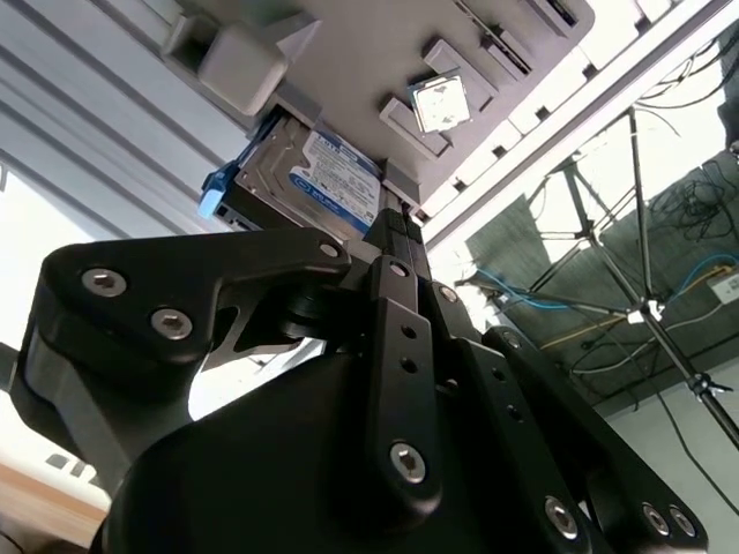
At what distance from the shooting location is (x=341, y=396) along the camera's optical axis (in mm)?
81

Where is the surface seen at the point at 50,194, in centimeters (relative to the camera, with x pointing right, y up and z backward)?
(-27.5, 6.9, -39.0)

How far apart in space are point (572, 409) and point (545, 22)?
11.05 inches

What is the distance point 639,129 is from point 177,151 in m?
1.184

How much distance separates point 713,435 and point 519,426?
5.604 ft

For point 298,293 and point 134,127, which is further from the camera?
point 134,127

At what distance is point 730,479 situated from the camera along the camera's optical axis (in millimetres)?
1279

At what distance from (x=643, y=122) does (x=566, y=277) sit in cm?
46.6

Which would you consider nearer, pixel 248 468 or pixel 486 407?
pixel 248 468

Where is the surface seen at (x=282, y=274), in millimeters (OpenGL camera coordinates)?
(-19, 0, -100)

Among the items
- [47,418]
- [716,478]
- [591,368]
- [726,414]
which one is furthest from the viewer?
[591,368]

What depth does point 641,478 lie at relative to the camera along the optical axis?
87 millimetres

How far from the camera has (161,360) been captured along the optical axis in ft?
0.223

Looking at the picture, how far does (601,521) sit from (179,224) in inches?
15.36

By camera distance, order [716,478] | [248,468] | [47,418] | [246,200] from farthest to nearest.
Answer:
[716,478]
[246,200]
[47,418]
[248,468]

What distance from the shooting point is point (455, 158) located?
34.7 centimetres

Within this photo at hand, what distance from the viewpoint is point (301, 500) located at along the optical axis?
61mm

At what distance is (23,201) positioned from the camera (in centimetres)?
39.5

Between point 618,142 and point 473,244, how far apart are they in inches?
17.93

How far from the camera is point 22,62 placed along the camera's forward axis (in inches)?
13.05

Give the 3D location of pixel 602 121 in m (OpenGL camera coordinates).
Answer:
(0.174, 0.114, -0.337)

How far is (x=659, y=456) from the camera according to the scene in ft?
4.607
